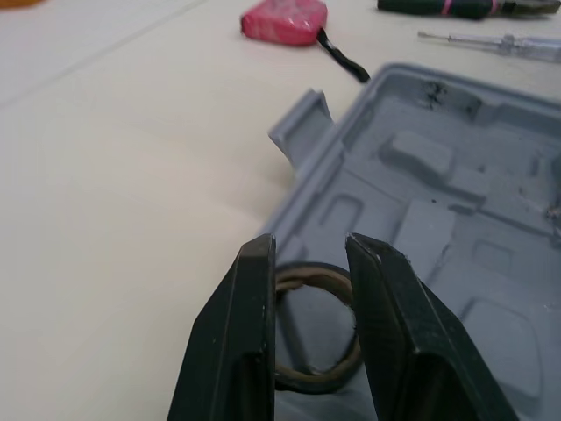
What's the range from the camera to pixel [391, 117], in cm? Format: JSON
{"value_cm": 18.9}
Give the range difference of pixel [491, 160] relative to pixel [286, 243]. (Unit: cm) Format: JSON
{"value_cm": 4.6}
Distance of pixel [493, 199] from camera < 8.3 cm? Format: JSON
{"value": false}
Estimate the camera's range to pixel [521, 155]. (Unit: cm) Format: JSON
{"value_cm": 17.0}
